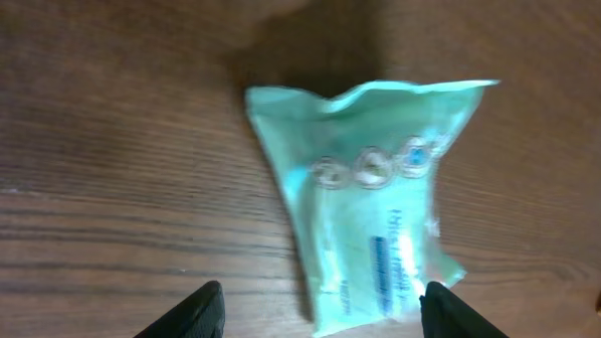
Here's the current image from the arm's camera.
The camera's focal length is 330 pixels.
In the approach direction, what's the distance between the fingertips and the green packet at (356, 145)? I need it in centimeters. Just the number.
4.1
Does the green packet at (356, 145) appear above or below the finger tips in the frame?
above
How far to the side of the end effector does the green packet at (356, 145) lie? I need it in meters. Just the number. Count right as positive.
0.014
